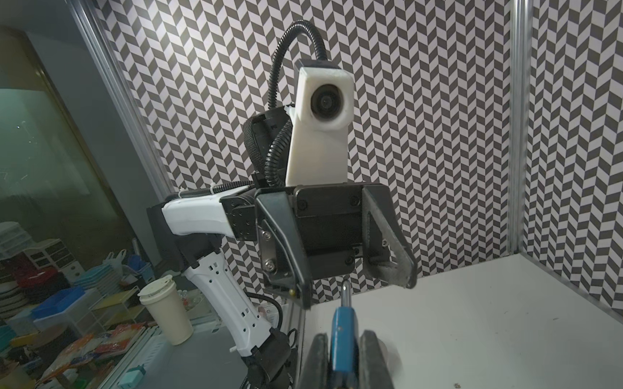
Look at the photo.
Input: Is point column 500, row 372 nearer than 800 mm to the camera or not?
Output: yes
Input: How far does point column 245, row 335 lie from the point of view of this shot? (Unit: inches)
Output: Depth: 18.5 in.
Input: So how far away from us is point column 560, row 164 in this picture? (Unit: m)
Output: It's about 0.530 m away.
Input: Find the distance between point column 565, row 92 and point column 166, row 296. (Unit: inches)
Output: Estimated: 44.2 in.
